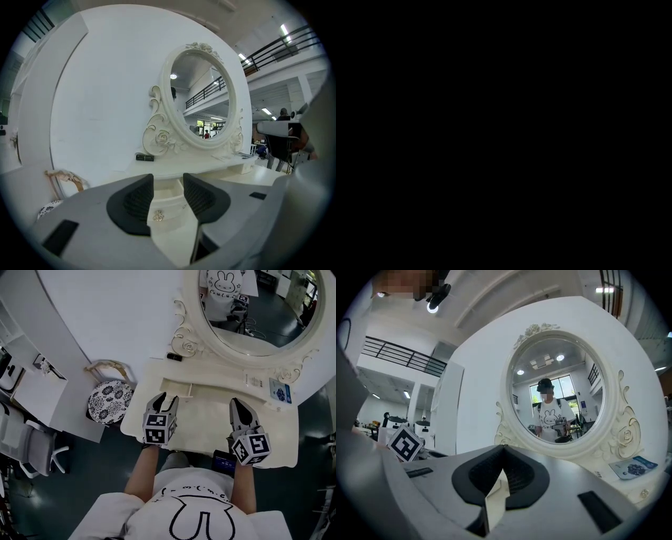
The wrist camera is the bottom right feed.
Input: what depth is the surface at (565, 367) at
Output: That's 309 millimetres.
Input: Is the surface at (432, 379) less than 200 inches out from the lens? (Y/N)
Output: Y
